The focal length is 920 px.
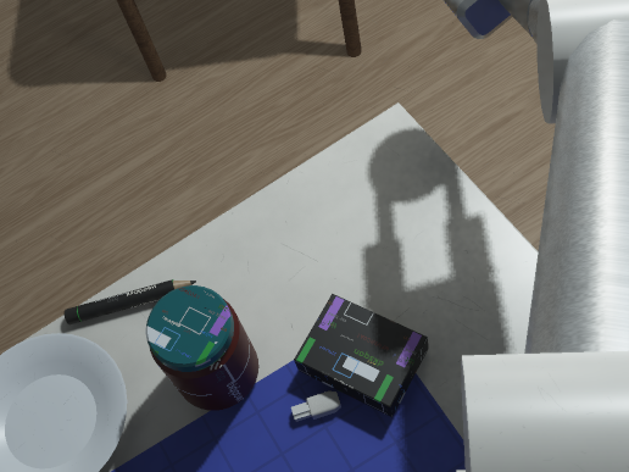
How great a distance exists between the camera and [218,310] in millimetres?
737

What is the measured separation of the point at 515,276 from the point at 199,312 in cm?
29.0

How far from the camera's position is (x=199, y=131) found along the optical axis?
170.9 cm

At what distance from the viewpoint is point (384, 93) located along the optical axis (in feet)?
5.548

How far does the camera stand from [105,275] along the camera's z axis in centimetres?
159.1

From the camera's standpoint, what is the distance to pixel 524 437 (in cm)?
23.2

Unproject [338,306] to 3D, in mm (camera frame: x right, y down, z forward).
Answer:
(21, 62, 812)

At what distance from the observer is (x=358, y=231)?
2.887ft

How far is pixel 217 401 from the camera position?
0.787 metres

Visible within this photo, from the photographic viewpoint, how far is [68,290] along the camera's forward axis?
158.6 cm

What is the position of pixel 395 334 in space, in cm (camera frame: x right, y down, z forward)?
(6.9, 8.4, 79.2)

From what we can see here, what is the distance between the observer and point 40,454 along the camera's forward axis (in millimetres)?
813

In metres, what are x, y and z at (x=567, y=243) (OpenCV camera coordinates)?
(0.086, 0.002, 0.321)
